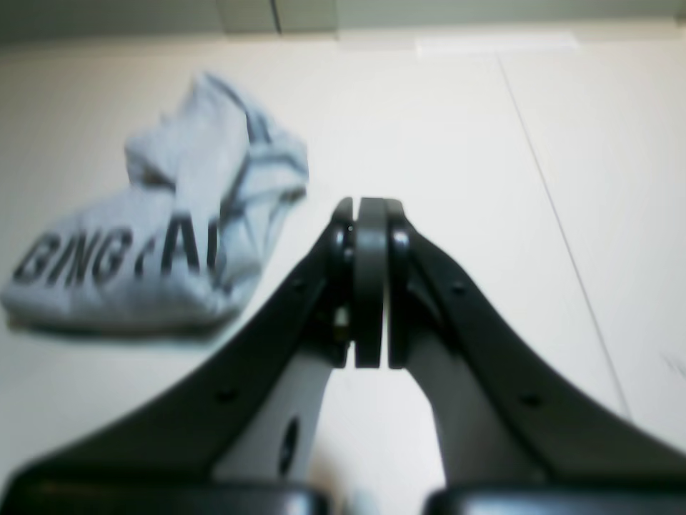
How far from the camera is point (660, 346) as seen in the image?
211mm

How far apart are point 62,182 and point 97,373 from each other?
26.0cm

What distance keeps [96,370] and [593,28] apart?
768 millimetres

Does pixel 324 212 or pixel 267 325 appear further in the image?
pixel 324 212

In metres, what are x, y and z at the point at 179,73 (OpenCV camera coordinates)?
(-0.245, -0.278, 0.614)

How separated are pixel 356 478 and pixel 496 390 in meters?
0.16

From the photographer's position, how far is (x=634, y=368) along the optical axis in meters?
0.20

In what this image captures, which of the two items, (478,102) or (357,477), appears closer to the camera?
(357,477)

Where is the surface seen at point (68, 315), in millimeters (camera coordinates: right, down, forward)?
(-174, 37, 264)

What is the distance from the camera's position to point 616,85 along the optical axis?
0.46 metres

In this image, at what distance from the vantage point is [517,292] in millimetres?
255

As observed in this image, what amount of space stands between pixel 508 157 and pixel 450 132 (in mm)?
73

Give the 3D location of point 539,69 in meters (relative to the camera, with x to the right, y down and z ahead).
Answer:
(0.271, -0.258, 0.515)

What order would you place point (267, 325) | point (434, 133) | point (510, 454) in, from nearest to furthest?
point (510, 454) → point (267, 325) → point (434, 133)

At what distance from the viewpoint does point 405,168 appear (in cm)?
37.4

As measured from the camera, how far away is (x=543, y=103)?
0.45m

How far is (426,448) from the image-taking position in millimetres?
194

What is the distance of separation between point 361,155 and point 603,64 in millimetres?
394

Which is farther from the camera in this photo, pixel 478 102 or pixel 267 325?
pixel 478 102

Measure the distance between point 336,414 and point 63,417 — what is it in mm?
154

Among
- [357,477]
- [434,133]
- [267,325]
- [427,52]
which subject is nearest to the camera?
[267,325]

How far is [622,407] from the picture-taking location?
0.630 feet

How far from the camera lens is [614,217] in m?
0.29
